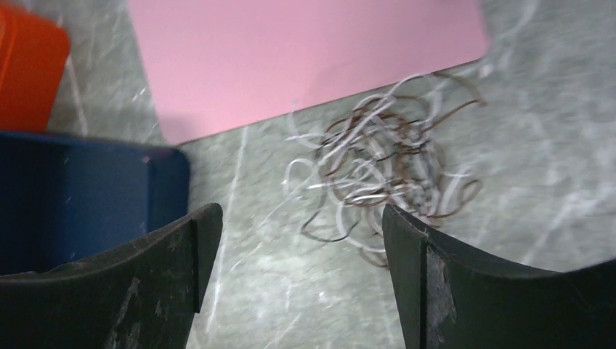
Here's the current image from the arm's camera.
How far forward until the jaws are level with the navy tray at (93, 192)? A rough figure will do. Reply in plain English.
Something like 12 cm.
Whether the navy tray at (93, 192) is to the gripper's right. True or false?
false
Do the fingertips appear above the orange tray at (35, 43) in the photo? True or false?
False.
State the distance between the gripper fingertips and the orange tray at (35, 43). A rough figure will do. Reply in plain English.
About 33 cm straight-line.
